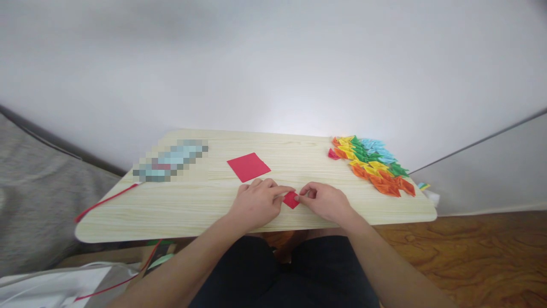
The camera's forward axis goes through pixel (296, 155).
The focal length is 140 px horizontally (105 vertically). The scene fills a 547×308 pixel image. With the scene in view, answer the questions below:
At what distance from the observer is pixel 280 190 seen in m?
0.30

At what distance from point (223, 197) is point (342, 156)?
0.39 m

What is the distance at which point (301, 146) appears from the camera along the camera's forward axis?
0.47 m

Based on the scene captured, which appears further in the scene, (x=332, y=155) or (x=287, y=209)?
(x=332, y=155)

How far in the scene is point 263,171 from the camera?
0.38 metres

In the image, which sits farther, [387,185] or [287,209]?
[387,185]

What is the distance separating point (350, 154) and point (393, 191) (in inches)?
7.52

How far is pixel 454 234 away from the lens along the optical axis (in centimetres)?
106.4

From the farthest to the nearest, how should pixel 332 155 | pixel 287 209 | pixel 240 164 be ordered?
pixel 332 155 → pixel 240 164 → pixel 287 209

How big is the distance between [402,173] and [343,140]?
0.25 metres

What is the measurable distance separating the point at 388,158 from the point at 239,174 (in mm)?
513

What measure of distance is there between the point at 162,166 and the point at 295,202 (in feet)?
1.15

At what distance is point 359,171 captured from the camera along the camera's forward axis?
1.404 feet

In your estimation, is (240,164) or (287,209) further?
(240,164)

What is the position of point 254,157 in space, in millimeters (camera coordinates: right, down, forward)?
(-127, 9, 413)

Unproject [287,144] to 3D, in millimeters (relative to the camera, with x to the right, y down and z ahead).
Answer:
(-30, -47, 467)

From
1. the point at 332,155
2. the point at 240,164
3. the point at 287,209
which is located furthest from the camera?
the point at 332,155

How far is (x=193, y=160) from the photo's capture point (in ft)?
1.23

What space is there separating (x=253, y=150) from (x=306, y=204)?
0.27 metres

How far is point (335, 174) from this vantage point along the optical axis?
0.41 meters

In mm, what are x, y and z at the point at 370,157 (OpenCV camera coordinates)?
(265, 11, 483)

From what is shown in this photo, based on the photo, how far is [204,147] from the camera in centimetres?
39.2

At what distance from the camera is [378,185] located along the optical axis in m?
0.40
